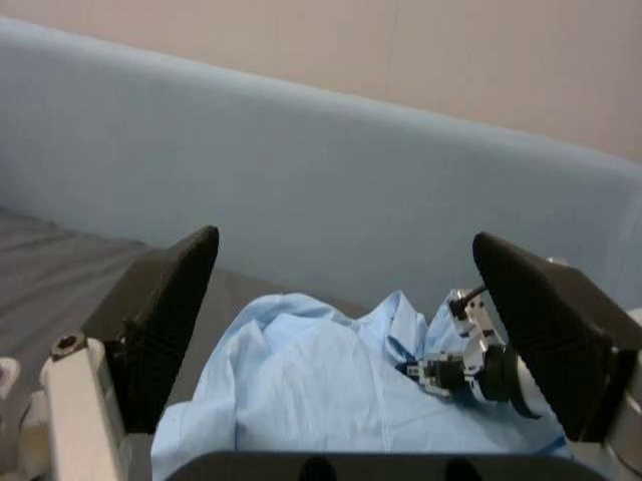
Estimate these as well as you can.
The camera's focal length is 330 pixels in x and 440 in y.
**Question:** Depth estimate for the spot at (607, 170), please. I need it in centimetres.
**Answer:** 46.5 centimetres

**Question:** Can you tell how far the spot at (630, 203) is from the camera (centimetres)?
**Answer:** 46.9 centimetres

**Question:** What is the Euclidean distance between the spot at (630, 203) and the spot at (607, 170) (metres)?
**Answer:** 0.051 metres

